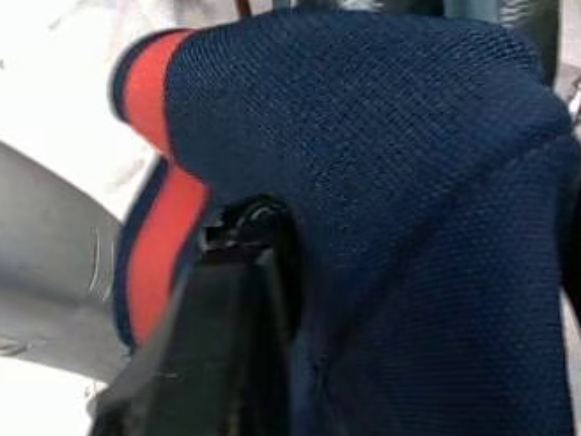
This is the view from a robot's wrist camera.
the point at column 225, row 249 depth (centimetres):
8.4
the point at column 542, row 335 depth (centimetres):
7.0
the point at column 344, row 146 depth (centimetres):
8.1
the point at column 441, row 282 depth (centimetres):
7.3
the point at column 369, row 282 depth (centimetres):
8.0
the point at column 518, row 61 depth (centimetres):
7.7
range to the point at column 443, row 9 (centimetres):
9.3
